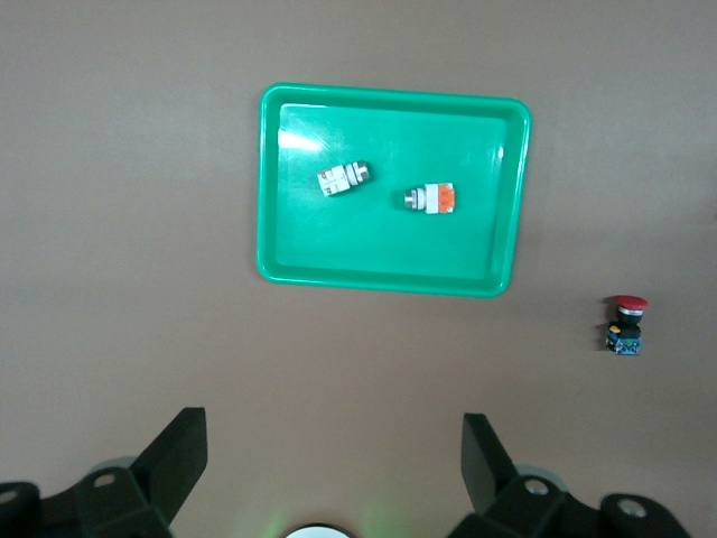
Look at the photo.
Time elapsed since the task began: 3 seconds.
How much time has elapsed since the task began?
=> 3 seconds.
Please estimate how far the green tray seen at (393,252) lies from pixel (613,185).
=> Estimated: 305mm.
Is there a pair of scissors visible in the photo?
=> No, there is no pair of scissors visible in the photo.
Depth estimate for pixel (613,185), please.
=> It's roughly 573mm from the lens.
distance pixel (627,33) and pixel (264,385)
=> Looks like 668mm.
Is pixel (336,377) set back farther from the camera than pixel (449,64)?
=> Yes
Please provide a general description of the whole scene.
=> A green rectangular tray rests on a plain greyish-beige surface and holds two small, mostly white objects, one of which has an orange section. A small object with a red top, a dark middle and a blue patterned base lies outside the tray to the right. Two black gripper fingers extend into view from the bottom of the photo.
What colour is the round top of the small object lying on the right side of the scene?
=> The round top of that object is red.
